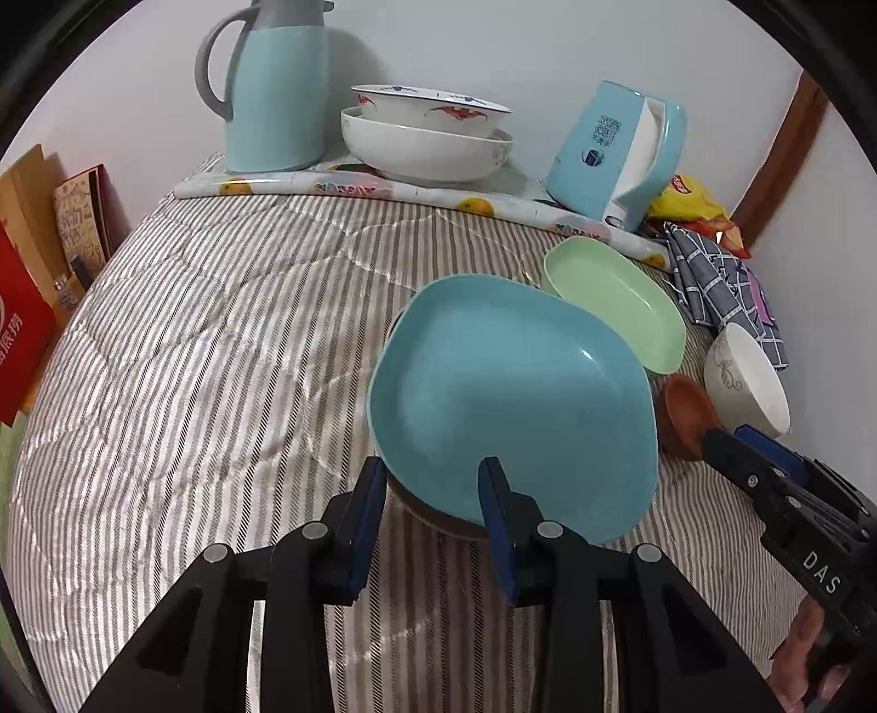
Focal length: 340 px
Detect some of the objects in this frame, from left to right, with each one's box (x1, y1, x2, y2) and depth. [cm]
1. white bowl: [341, 107, 513, 185]; 25.8 cm
2. white bowl: [351, 84, 511, 138]; 23.2 cm
3. blue plate: [368, 275, 658, 543]; 17.4 cm
4. green tray: [542, 236, 686, 374]; 28.9 cm
5. yellow snack bag: [647, 175, 728, 222]; 35.6 cm
6. brown bowl: [655, 374, 722, 461]; 21.4 cm

